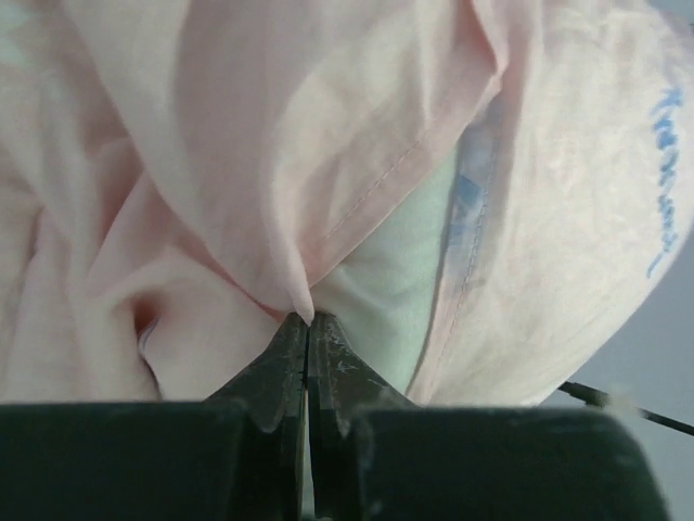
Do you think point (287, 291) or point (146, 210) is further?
point (146, 210)

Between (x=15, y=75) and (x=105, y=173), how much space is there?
43mm

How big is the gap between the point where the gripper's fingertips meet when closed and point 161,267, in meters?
0.060

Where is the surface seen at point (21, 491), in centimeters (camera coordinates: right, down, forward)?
(-2.1, 1.5, 2.8)

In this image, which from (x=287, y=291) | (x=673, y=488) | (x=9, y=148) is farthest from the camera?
(x=673, y=488)

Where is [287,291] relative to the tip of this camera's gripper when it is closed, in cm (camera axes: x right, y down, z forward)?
(-0.7, -1.1, -1.2)

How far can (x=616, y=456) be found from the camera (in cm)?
3.2

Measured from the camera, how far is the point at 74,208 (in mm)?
168

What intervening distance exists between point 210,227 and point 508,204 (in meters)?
0.098

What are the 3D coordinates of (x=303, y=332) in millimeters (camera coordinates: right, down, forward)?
(-11, 19, 120)

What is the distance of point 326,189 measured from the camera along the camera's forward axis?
0.454 feet

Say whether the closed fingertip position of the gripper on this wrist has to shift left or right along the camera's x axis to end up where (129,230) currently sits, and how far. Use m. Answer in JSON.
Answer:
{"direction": "left", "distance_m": 0.068}

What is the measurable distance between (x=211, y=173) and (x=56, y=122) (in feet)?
0.230

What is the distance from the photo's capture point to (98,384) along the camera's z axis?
0.581 feet

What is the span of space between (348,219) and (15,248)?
0.447 feet

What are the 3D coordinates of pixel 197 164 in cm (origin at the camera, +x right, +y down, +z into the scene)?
(-4.7, -3.0, 14.5)

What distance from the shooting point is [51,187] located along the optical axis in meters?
0.167

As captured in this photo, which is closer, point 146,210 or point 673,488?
point 146,210

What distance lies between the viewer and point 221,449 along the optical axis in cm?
3.2

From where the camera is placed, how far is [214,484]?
0.099ft

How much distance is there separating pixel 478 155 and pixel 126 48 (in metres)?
0.117

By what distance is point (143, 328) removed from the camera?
6.99 inches

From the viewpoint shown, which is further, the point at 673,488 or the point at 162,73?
the point at 673,488

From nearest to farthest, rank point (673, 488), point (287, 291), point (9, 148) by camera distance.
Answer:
point (287, 291) → point (9, 148) → point (673, 488)

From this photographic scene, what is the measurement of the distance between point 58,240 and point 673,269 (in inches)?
33.24

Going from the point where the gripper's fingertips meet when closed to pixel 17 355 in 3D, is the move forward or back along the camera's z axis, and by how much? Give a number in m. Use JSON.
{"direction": "forward", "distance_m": 0.031}

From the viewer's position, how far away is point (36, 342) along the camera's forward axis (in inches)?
7.05
